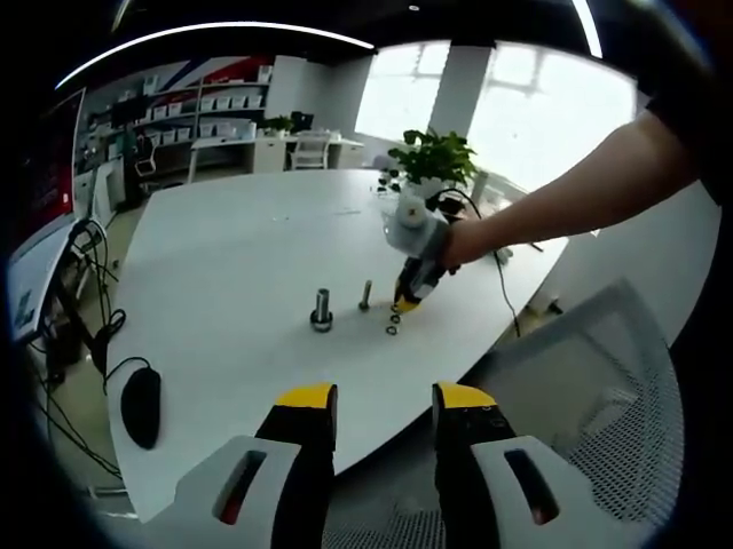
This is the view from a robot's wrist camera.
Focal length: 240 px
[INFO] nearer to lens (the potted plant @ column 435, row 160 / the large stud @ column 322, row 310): The large stud.
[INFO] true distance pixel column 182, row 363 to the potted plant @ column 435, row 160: 111.8 centimeters.
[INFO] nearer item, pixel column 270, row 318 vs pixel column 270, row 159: Pixel column 270, row 318.
